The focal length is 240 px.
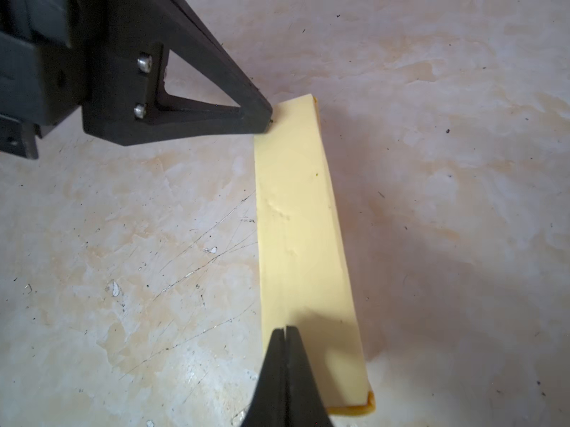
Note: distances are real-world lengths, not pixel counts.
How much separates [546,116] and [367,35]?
0.196 m

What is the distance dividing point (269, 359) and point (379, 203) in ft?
0.572

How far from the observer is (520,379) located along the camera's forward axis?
0.156 meters

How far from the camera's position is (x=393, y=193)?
217mm

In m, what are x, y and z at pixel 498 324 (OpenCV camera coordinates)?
(0.146, 0.071, 0.168)

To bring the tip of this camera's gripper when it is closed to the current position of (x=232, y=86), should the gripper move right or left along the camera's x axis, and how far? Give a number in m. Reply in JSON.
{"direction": "left", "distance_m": 0.024}

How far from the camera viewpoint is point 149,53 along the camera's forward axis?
0.318 feet

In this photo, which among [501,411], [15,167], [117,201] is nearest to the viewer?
[501,411]

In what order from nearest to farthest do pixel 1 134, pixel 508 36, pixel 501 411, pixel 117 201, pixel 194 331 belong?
pixel 1 134, pixel 501 411, pixel 194 331, pixel 508 36, pixel 117 201

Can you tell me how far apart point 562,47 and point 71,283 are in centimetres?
55.6

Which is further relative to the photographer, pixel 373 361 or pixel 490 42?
pixel 490 42

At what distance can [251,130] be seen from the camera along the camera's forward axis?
139 millimetres

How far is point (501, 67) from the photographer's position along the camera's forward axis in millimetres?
232

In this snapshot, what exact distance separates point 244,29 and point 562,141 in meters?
0.392

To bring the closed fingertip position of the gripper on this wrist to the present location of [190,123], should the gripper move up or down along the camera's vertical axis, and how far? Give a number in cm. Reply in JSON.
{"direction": "up", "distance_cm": 9.3}

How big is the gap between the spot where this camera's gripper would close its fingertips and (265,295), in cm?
2.1

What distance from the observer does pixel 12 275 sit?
306 mm

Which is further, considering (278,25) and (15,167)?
(15,167)

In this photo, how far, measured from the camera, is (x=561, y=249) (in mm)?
173

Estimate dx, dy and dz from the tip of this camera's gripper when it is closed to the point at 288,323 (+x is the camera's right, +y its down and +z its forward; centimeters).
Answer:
(0.4, -0.5, 0.8)

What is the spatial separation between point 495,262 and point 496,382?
0.245 ft

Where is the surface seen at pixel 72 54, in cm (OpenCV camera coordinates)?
(-7.8, -5.5, 8.6)

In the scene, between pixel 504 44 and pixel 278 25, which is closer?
pixel 504 44

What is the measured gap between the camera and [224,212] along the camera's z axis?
0.840 feet

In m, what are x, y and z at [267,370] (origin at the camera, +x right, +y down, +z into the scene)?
(-0.005, 0.044, 0.072)

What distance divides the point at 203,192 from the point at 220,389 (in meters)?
0.179

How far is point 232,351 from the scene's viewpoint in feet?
0.676
